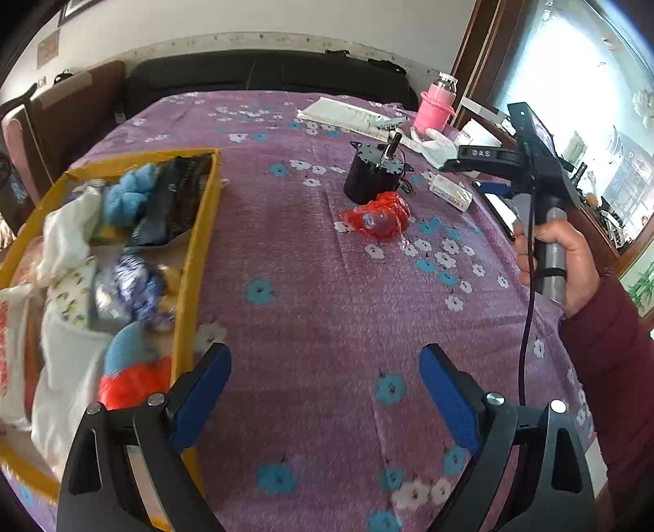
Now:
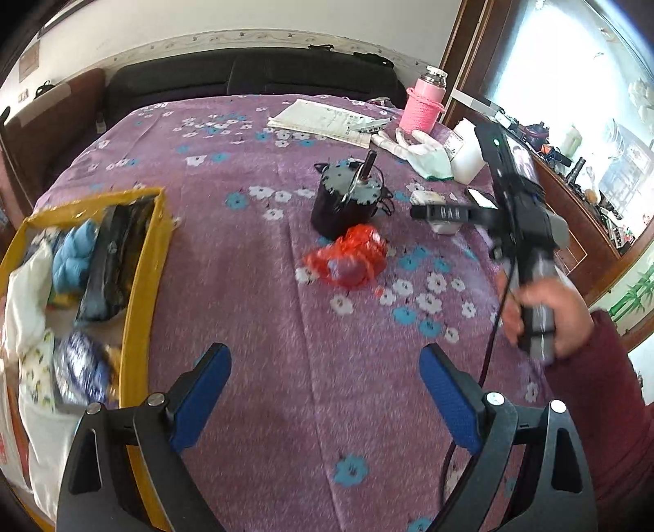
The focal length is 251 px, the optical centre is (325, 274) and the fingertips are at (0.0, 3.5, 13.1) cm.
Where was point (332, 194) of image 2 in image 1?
[366, 163]
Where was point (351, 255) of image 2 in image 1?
[383, 210]
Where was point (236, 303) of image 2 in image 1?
[284, 244]
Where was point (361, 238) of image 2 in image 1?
[390, 198]
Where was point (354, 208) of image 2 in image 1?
[384, 176]
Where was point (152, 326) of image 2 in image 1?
[207, 257]
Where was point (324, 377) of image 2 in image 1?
[364, 304]
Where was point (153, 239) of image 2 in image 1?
[212, 185]
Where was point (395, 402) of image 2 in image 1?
[423, 331]
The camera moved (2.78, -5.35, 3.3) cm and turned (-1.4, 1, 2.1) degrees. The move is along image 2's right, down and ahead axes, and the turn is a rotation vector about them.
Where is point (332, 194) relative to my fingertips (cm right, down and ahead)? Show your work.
Same point in image 1: (366, 163)
Lens distortion: too large to triangulate
Depth ≈ 20.7 cm
Right of the camera ≈ 0.5 cm
Down from the camera ≈ -6.8 cm
Offset = (right, down, depth) - fingertips = (0.5, -6.8, 20.7) - (0.0, 3.5, 13.1) = (0.5, -10.3, 7.6) cm
Between the fingers? no
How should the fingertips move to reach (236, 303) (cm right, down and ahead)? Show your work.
Same point in image 1: (284, 244)
Lens distortion: small
With the camera's turn undone = (284, 244) rotated by (1.4, -1, -2.1) degrees = (278, 239)
Shift in y = 239 - 303 = -64 px
Pixels from centre = 239 - 274 = -35 px
Depth = (focal length * move down - pixels from centre * move ahead) / shift = (251 * (-5.35) - (-35) * 3.3) / (-64) = (-1342.85 - (-115.5)) / (-64) = -1227.35 / (-64) = 19.2 cm
Right of the camera ≈ -7.2 cm
Down from the camera ≈ 2.3 cm
Offset = (right, down, depth) - fingertips = (-7.2, 2.3, 19.2) - (0.0, 3.5, 13.1) = (-7.2, -1.2, 6.1) cm
Between the fingers? no
